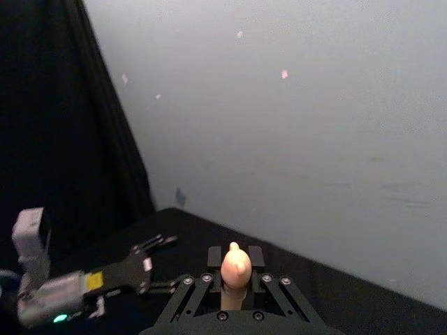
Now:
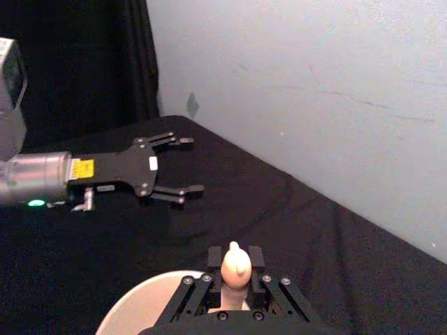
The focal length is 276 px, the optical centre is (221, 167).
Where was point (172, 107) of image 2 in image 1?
[164, 201]
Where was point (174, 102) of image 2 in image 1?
[165, 197]
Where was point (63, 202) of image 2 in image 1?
[81, 312]
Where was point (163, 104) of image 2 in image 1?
[156, 199]
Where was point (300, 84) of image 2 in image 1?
[254, 170]
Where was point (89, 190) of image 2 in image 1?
[100, 298]
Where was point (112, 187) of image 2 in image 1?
[118, 291]
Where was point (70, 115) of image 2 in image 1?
[76, 228]
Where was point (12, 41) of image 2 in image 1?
[42, 209]
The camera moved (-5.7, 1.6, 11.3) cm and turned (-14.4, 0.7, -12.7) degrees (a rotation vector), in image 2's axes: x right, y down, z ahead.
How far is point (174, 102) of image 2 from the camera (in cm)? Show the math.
Match in image 1: (165, 197)
Lens distortion: small
Without the rotation = (165, 197) rotated by (14.4, -0.7, 12.7) degrees = (163, 114)
Disparity in y = 114 − 102 = 12 px
Pixels from centre = 114 − 167 = -53 px
Depth = (focal length × move down − pixels from centre × move ahead) / disparity = (276 × 1.6 − (-53) × 11.3) / 12 = (441.6 − (-598.9)) / 12 = 1040.5 / 12 = 86.7 cm
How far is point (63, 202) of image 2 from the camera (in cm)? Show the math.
Match in image 1: (81, 312)
Lens distortion: small
Without the rotation = (81, 312) rotated by (14.4, -0.7, 12.7) degrees = (69, 203)
Disparity in x = 69 − 63 = 6 px, too small to triangulate
Depth by eye ≈ 31.4 cm
